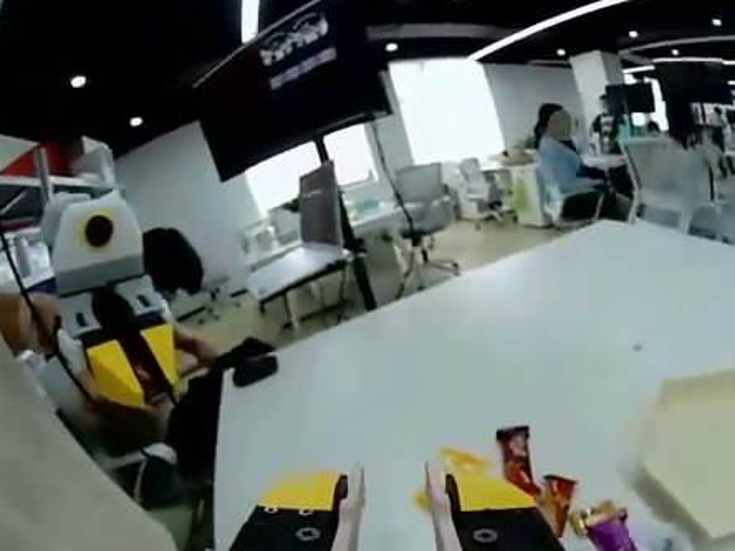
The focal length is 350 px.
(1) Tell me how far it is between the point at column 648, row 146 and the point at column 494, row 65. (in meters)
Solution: Roughly 4.282 meters
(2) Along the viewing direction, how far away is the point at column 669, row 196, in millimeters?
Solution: Roughly 1357 millimeters
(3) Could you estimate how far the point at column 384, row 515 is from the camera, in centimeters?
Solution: Roughly 28.1 centimeters
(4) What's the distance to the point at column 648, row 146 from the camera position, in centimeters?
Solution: Roughly 139.6 centimeters
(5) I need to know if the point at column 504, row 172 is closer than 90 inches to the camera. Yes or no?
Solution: No
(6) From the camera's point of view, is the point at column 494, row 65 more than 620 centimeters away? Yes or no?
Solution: No
